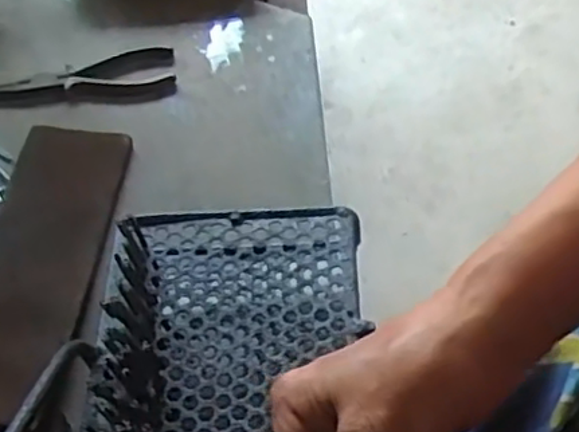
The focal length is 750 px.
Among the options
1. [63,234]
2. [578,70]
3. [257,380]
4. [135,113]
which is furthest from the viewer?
[578,70]

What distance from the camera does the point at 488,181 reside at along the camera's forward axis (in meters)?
1.22

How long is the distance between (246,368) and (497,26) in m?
1.19

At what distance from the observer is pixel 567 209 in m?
0.31

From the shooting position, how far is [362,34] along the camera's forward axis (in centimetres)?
145.6

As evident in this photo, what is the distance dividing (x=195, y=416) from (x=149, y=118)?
31.2 centimetres

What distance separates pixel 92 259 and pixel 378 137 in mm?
824

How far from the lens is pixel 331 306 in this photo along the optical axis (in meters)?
0.42

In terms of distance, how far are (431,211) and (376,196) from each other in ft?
0.30

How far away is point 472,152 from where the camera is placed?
1.26m

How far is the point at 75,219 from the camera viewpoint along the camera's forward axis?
0.56 meters

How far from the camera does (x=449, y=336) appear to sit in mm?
292

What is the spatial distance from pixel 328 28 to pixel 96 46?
85.5 cm

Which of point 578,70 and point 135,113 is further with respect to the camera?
point 578,70

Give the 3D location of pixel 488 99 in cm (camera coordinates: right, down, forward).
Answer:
(34.4, -20.1, 131.7)

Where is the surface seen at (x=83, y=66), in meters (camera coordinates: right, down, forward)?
(-0.181, -0.132, 0.662)

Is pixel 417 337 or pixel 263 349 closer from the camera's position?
pixel 417 337

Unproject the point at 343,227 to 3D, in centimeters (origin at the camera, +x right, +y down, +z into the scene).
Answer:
(3.2, 0.7, 45.5)

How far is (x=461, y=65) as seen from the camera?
136.6 centimetres

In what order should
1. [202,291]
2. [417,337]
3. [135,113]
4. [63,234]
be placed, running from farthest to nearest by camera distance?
[135,113] → [63,234] → [202,291] → [417,337]

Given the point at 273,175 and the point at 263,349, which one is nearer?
the point at 263,349

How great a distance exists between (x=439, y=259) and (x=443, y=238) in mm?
44

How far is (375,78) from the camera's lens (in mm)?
1383
